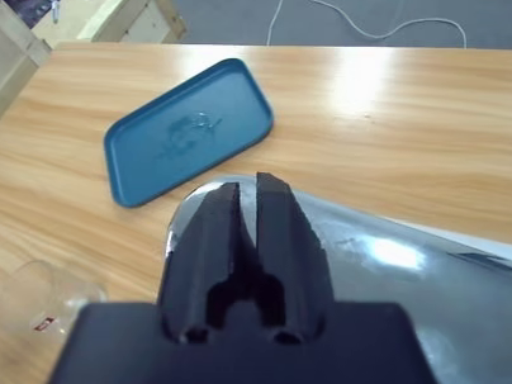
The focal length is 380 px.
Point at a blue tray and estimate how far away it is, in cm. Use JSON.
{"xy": [192, 146], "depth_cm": 49.9}
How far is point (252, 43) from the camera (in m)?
1.803
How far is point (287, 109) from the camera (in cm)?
47.2
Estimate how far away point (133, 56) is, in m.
0.655
